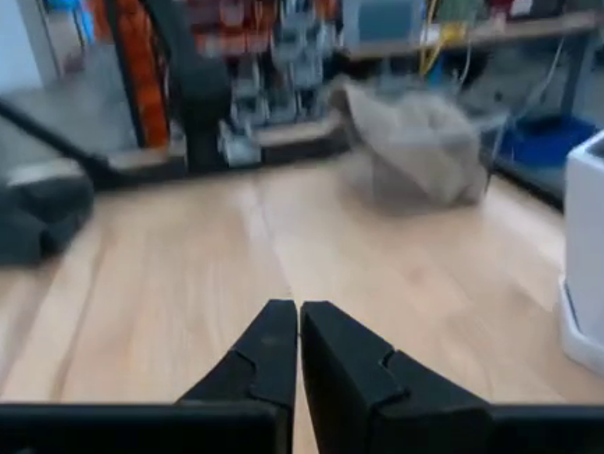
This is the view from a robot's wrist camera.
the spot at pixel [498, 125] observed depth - 0.502 m
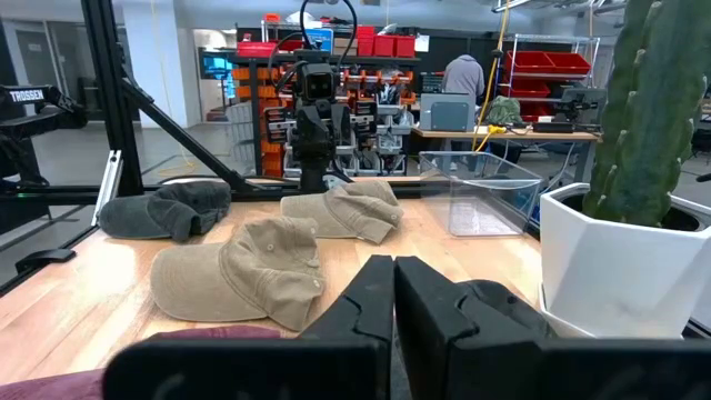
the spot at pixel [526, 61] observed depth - 4.611 m
